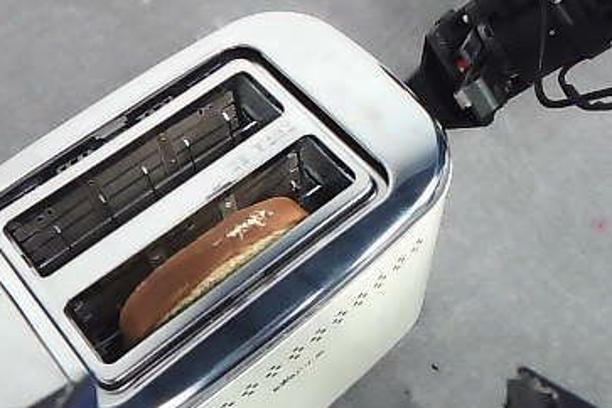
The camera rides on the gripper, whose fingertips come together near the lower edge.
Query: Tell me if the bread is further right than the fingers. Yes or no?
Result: no
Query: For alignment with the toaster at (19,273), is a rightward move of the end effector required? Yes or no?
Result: no
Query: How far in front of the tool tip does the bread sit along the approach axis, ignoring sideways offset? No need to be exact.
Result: 21 cm
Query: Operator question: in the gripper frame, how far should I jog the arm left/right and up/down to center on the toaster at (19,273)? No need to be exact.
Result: 13 cm left / 6 cm down
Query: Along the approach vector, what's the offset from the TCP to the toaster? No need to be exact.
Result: 20 cm
